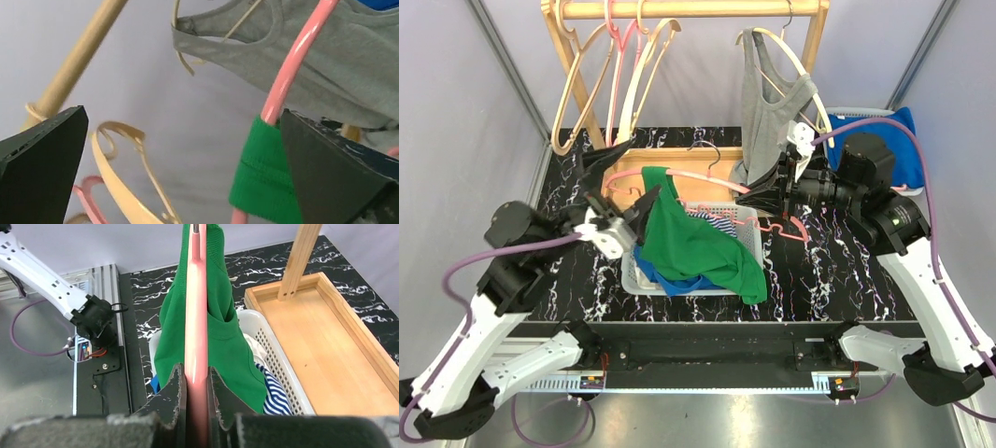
In which lateral direction, left or right, does the strap seen at (262, 172) sit relative to the gripper?
A. left B. right
B

